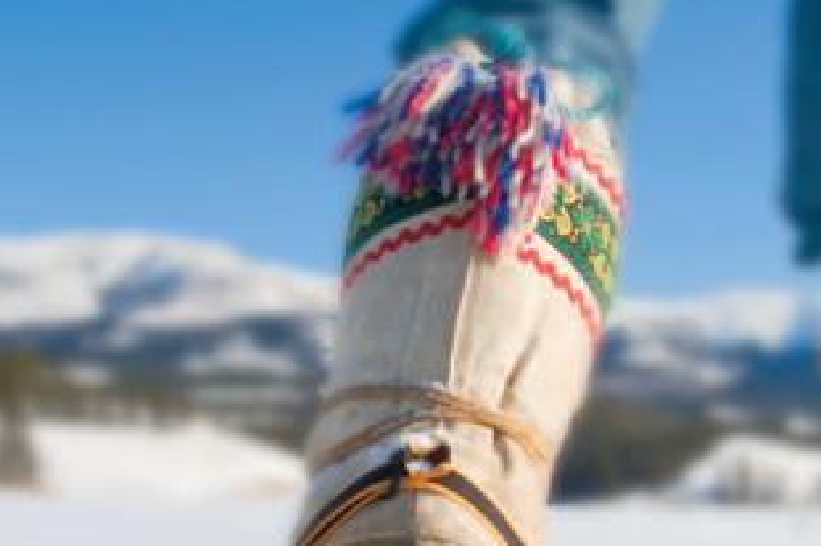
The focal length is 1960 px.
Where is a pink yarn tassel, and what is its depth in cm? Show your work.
Location: (468, 141)
Endpoints: (362, 112), (571, 167)
Apparent size = √((571 - 362)² + (167 - 112)²) = 216 px
Real size ≈ 11.0 cm
Depth = focal length · real size / apparent size = 1960 · 11.0 / 216 = 99.8 cm
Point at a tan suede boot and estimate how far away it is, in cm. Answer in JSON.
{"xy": [444, 425], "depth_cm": 99.2}
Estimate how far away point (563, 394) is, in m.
1.04
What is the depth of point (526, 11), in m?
1.31
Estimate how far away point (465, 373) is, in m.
1.00
